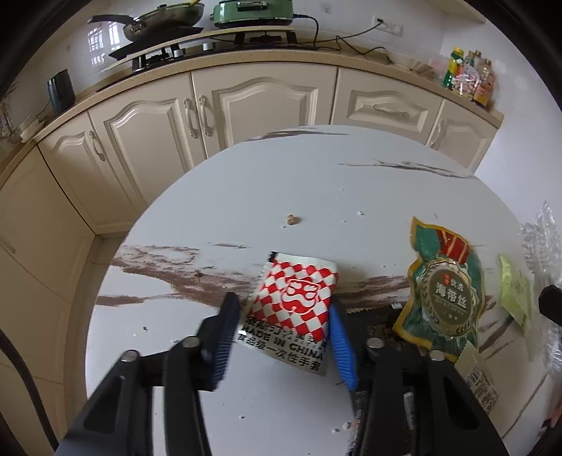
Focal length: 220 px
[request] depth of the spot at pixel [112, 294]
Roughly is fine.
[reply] 0.16 m.
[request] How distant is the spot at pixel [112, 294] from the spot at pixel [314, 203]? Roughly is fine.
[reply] 0.22 m.
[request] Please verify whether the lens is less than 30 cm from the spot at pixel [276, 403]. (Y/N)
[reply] Y.
